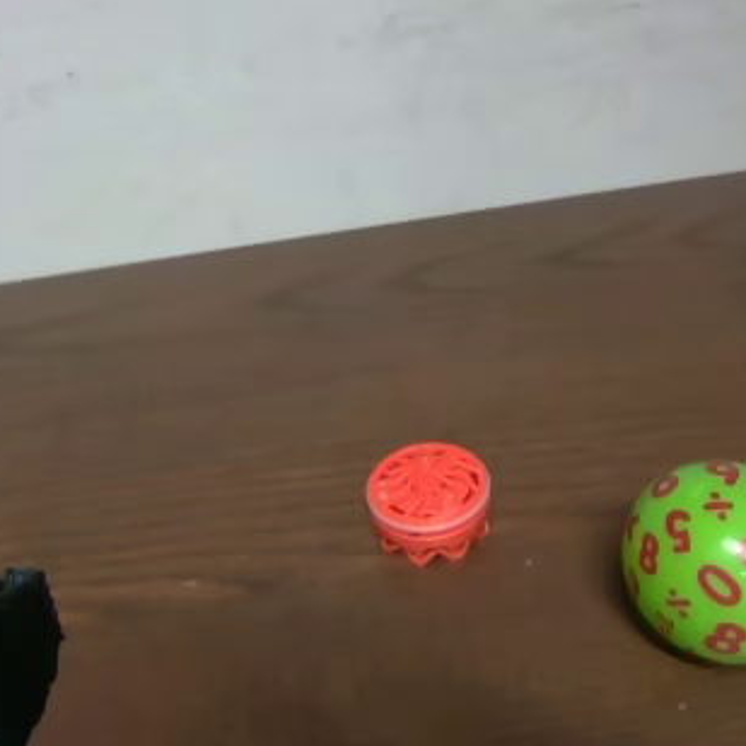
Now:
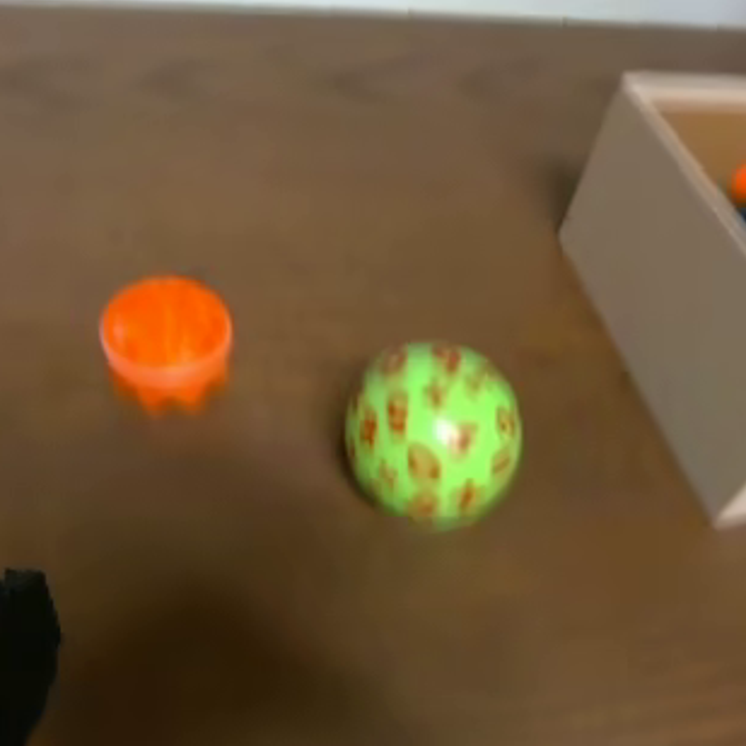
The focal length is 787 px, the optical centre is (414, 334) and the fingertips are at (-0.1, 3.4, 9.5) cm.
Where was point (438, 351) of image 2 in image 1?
[712, 468]
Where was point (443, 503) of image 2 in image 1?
out of view
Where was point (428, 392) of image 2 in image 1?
[710, 508]
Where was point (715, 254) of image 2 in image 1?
out of view
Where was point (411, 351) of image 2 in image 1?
[682, 473]
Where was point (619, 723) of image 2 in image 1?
out of view
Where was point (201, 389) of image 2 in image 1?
[467, 541]
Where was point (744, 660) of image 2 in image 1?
out of view
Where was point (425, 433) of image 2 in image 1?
[715, 553]
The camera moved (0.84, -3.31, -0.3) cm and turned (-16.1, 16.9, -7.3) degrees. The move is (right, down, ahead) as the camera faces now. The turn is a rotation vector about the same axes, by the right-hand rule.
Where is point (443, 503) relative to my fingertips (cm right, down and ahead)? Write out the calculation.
In image 1: out of view, so can't triangulate
Depth: about 27.4 cm
Right of the camera = (x - centre x) * depth / focal length = (443 - 414) * 27.4 / 787 = 1.0 cm
Down from the camera = (y - centre y) * depth / focal length = (503 - 334) * 27.4 / 787 = 5.9 cm
From the fingertips = (right, down, depth) - fingertips = (1.0, 5.9, 27.4) - (-0.1, 3.4, 9.5) = (1.1, 2.5, 17.9) cm
Between the fingers? no
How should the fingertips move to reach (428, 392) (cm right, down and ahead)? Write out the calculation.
In image 1: (710, 508)
Lens distortion: small
Without the rotation = (710, 508) rotated by (16.1, -16.9, 7.3) degrees = (452, 298)
Disparity in y = 298 - 392 = -94 px
Pixels from centre = 298 - 334 = -36 px
Depth = (focal length * move down - pixels from centre * move ahead) / disparity = (787 * (-3.31) - (-36) * (-0.3)) / (-94) = (-2604.97 - 10.8) / (-94) = -2615.77 / (-94) = 27.8 cm
Right of the camera = (x - centre x) * depth / focal length = (428 - 414) * 27.8 / 787 = 0.5 cm
Down from the camera = (y - centre y) * depth / focal length = (392 - 334) * 27.8 / 787 = 2.0 cm
From the fingertips = (right, down, depth) - fingertips = (0.5, 2.0, 27.8) - (-0.1, 3.4, 9.5) = (0.6, -1.4, 18.3) cm
Between the fingers? no
